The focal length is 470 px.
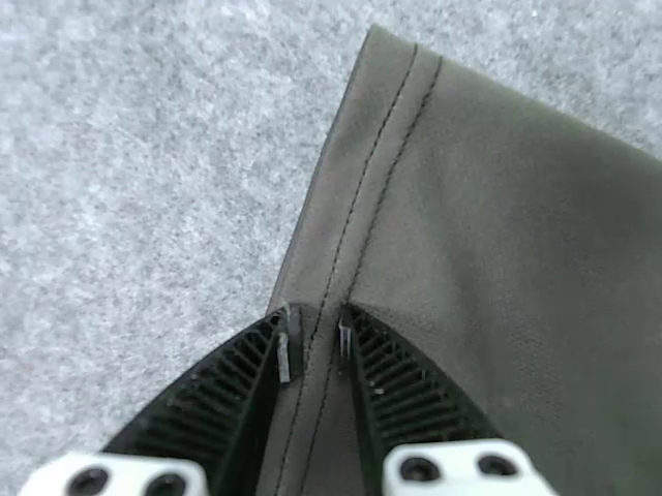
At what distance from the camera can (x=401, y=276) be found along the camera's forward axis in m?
0.121

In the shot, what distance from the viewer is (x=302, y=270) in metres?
0.121

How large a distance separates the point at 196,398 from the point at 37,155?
7.7 cm

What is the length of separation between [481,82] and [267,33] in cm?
5.5

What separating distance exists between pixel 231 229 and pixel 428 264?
0.052 metres

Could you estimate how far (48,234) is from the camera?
0.403ft

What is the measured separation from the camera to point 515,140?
11.8cm

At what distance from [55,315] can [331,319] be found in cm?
7.3

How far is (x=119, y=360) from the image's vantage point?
127 millimetres

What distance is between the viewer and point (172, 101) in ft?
0.392

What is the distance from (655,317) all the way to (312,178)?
0.315ft

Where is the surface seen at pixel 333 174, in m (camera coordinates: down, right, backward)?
(-0.017, 0.003, -0.118)

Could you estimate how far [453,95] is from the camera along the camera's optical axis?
118 mm

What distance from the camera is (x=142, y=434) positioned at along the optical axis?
0.083 meters

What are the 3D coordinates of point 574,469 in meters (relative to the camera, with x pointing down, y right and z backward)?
(0.061, 0.068, -0.126)

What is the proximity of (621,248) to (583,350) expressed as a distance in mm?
28

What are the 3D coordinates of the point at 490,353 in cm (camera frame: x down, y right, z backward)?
(2.9, 4.5, -12.4)

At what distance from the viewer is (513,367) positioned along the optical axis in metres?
0.124
